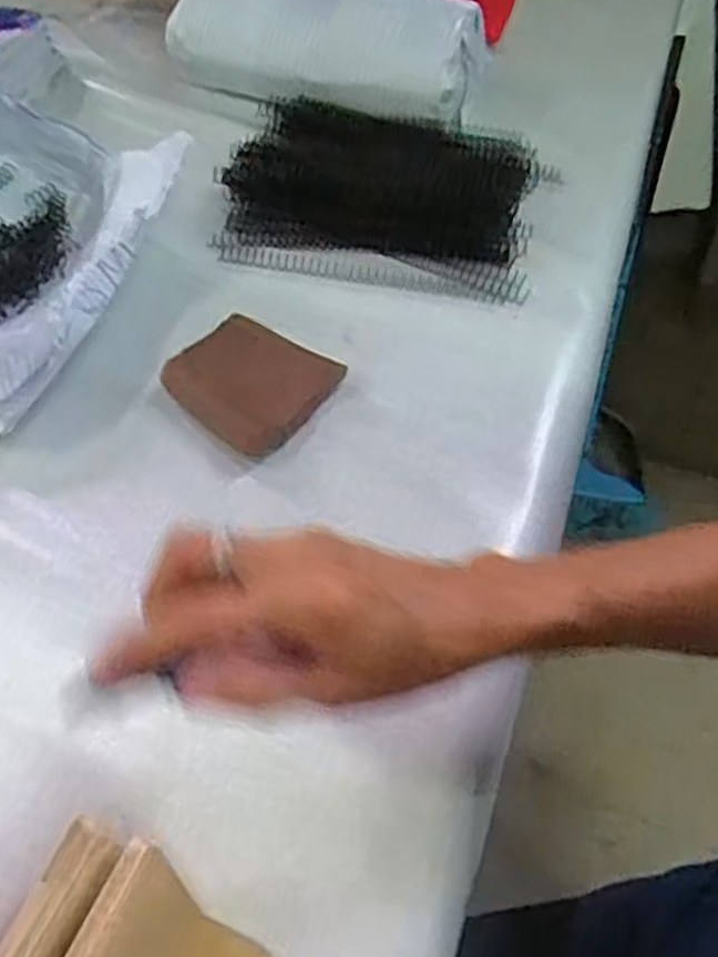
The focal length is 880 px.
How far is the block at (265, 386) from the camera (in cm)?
54.5
